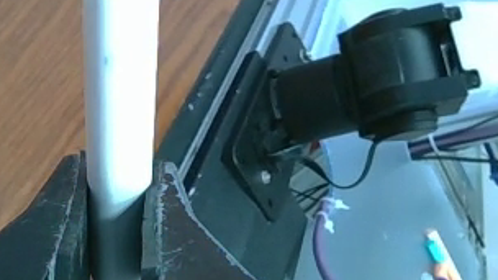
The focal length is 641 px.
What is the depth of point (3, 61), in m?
0.315
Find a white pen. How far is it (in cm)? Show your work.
Location: (118, 81)
Edge pixels: (84, 90), (157, 92)
Apparent size = sqrt((157 - 84)^2 + (92 - 90)^2) = 73 px
True size ≈ 1.3 cm
Distance from the camera = focal length * true size / apparent size = 641 * 1.3 / 73 = 11.4 cm
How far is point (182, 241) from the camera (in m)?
0.096
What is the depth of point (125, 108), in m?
0.111
